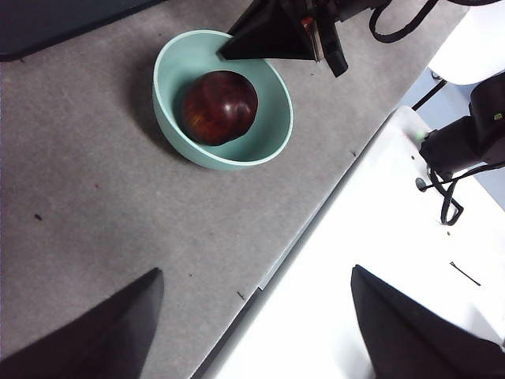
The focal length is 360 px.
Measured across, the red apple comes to 0.060 meters.
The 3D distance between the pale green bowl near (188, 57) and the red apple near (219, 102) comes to 0.058 meters.
